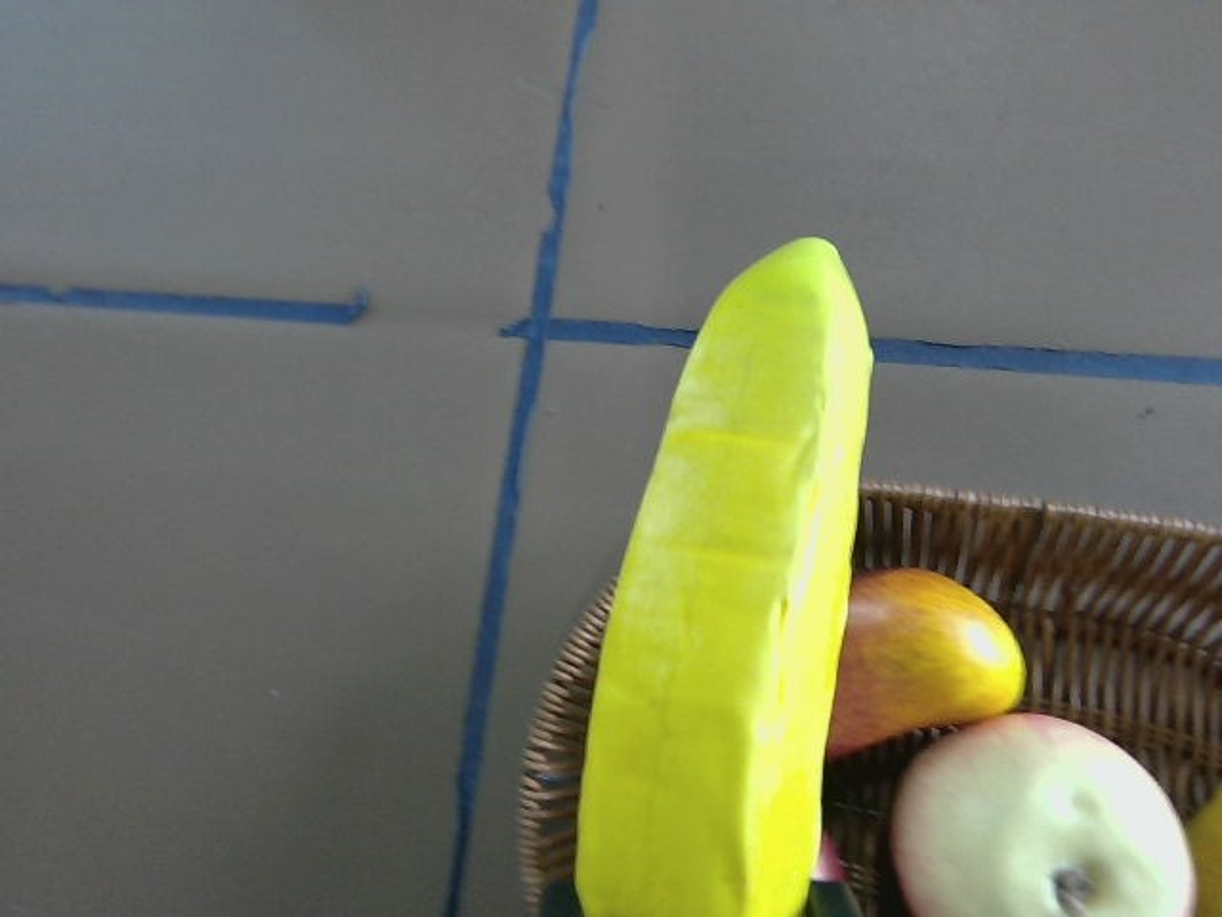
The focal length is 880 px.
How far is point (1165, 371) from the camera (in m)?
0.330
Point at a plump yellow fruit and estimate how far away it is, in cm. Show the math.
Position in the image: (930, 658)
Edge pixels: (891, 570), (931, 725)
Apparent span = √((931 − 891)² + (725 − 570)²) = 160 px
Physical span ≈ 5.0 cm
Distance = focal length × physical span / apparent span = 880 × 5.0 / 160 = 27.5 cm
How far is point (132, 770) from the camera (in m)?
0.399
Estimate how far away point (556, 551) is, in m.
0.371
